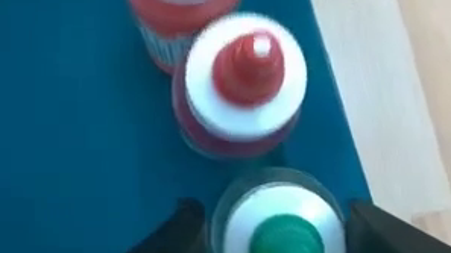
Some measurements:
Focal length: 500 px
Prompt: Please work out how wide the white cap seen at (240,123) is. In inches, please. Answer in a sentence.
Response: The physical width of the white cap seen at (240,123) comes out to 1.0 inches.

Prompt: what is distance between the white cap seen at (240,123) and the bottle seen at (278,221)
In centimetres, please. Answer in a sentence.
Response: The distance separating the white cap seen at (240,123) and the bottle seen at (278,221) is roughly 2.3 centimetres.

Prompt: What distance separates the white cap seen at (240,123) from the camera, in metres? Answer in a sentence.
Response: The distance from the camera to the white cap seen at (240,123) is 0.108 metres.

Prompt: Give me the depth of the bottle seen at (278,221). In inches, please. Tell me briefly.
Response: The bottle seen at (278,221) sits 3.8 inches from the camera.

